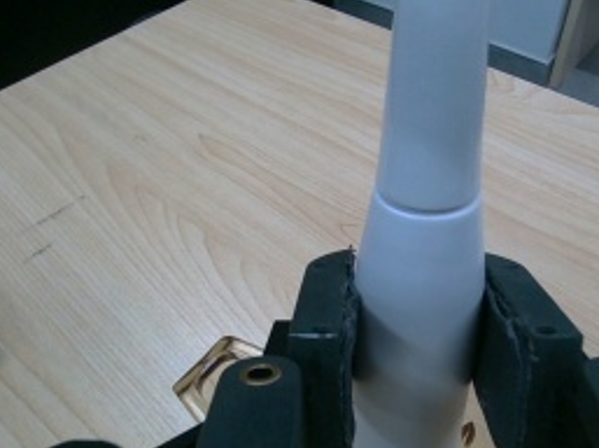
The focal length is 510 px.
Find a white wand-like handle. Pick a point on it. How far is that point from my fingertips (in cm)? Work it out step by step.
Where the fingertips would meet: at (407, 290), depth ≈ 11.2 cm
White wand-like handle: at (420, 255), depth ≈ 8.1 cm
Forward = object depth - fingertip depth = 8.1 - 11.2 = -3.1 cm
Right of the fingertips ≈ 0.0 cm
Down from the fingertips ≈ -0.7 cm
Total distance = √(forward² + right² + down²) = √((-3.1)² + 0.0² + (-0.7)²) = 3.2 cm
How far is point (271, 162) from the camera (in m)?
0.313
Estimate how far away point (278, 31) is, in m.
0.415
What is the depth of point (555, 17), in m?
1.277
